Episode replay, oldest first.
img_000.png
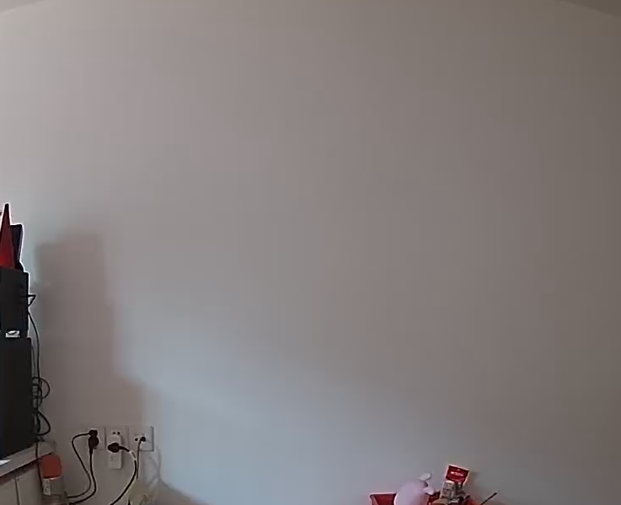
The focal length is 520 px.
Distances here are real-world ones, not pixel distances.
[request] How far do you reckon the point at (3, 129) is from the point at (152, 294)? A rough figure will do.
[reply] 1.0m
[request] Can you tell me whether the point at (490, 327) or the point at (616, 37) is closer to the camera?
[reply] The point at (490, 327)
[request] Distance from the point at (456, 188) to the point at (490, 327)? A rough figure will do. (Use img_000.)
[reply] 0.5m
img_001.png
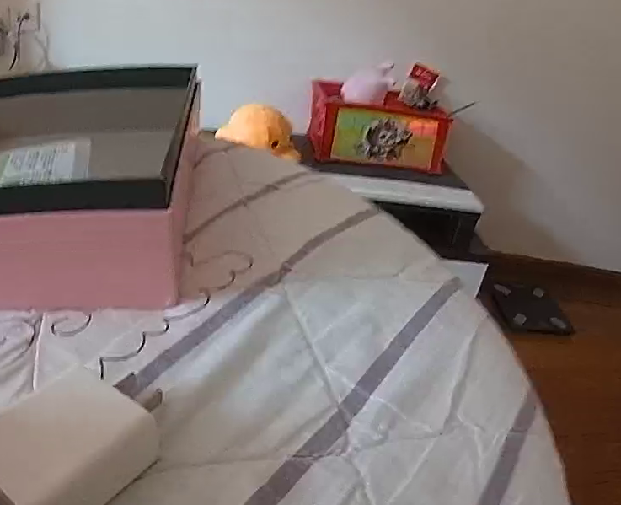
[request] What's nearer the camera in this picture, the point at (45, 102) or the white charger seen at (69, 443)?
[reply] The white charger seen at (69, 443)
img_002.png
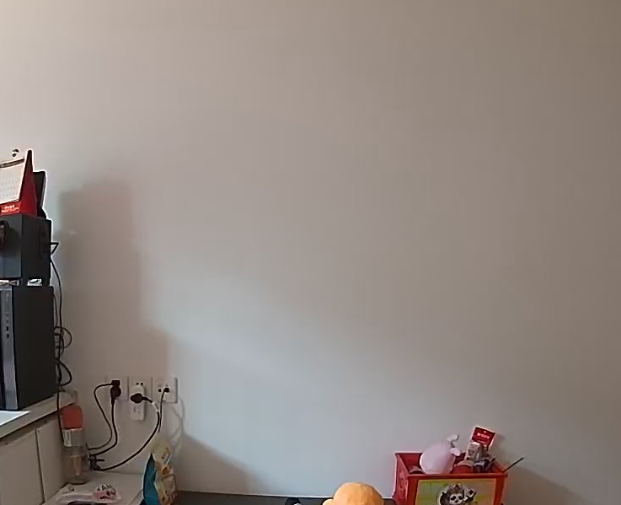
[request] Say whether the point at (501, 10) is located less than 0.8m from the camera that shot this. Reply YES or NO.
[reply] NO
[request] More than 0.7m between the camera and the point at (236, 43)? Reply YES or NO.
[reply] YES
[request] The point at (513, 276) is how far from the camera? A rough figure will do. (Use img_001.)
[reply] 1.8m
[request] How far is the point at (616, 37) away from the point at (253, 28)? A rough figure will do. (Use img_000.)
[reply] 1.7m
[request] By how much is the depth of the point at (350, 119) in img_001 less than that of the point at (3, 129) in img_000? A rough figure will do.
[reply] 0.6m
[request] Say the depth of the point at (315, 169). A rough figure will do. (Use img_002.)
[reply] 1.7m
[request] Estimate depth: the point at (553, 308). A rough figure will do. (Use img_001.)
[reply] 1.6m
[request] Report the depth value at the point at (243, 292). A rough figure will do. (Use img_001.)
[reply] 0.2m
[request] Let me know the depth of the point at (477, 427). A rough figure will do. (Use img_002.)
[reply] 1.6m
